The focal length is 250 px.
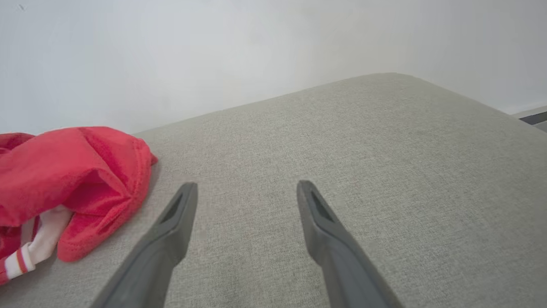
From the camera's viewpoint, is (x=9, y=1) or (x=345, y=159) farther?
(x=9, y=1)

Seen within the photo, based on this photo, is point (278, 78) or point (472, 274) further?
point (278, 78)

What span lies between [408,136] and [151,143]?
0.329m

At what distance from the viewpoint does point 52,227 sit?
0.596 ft

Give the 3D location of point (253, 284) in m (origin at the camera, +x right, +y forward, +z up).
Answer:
(-0.012, 0.155, -0.086)

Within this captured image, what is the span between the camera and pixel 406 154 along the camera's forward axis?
0.797 feet

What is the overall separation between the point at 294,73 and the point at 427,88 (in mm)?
287

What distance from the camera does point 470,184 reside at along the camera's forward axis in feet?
0.654

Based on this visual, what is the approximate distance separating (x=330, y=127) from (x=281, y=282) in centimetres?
19.8

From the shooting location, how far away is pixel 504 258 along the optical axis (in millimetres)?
145

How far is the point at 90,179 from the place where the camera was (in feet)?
0.617

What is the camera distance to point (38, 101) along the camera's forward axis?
516 millimetres

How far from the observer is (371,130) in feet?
0.941

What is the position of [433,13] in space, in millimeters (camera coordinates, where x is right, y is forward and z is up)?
(344, 571, 301)

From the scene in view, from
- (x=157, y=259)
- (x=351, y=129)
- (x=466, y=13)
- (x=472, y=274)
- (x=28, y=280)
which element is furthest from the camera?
(x=466, y=13)

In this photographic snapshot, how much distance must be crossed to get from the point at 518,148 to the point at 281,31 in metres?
0.453

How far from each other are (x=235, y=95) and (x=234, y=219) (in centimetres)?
43.7

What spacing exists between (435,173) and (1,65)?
77.5 cm

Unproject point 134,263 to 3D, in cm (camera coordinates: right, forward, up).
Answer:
(-3.9, 6.4, -3.1)

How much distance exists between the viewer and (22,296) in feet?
0.540

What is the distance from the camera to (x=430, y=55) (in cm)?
61.5

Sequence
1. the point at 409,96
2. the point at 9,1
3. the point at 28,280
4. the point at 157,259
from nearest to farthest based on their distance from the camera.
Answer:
1. the point at 157,259
2. the point at 28,280
3. the point at 409,96
4. the point at 9,1

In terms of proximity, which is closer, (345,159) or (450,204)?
(450,204)
